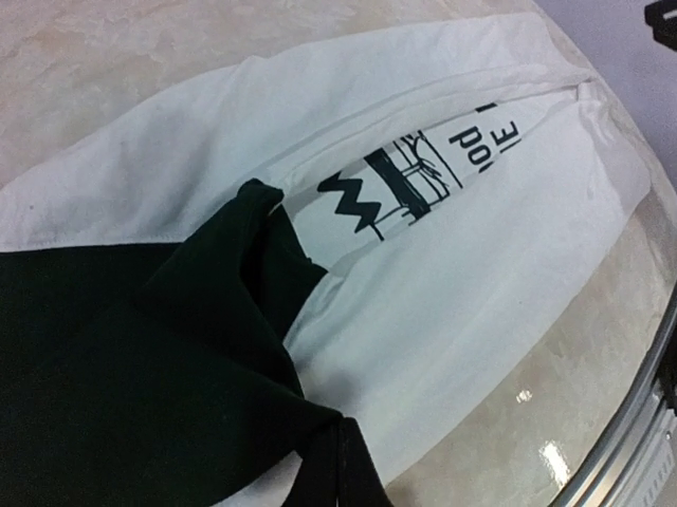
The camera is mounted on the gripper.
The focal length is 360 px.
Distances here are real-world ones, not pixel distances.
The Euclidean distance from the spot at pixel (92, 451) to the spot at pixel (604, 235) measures 0.362 m.
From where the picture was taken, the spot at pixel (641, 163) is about 0.290 m away.
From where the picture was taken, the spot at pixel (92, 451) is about 0.115 m away.
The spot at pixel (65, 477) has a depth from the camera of 0.106 m.
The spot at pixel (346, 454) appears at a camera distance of 0.072 m.
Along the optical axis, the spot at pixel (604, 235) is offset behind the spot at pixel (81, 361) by 0.109 m.
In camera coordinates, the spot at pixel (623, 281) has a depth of 0.244 m.
